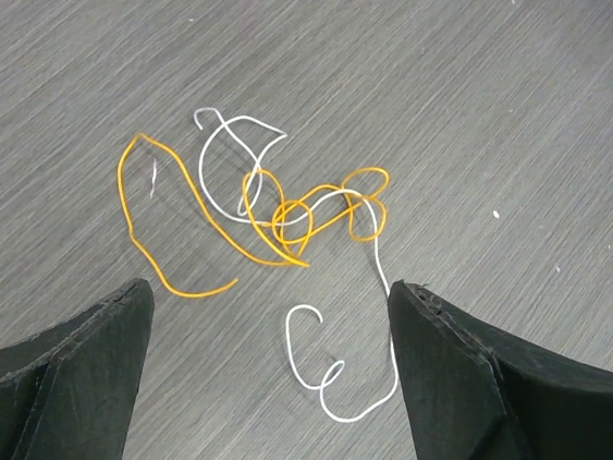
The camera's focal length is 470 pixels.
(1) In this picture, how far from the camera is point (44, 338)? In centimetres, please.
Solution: Point (44, 338) sits about 9.3 centimetres away.
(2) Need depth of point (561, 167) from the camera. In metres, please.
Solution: 0.365 metres from the camera.
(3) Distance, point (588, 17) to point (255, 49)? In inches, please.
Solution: Approximately 11.0 inches.
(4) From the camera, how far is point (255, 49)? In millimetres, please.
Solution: Around 323 millimetres.
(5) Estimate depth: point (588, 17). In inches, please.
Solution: Estimated at 15.4 inches.
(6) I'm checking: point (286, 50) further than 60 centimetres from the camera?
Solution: no
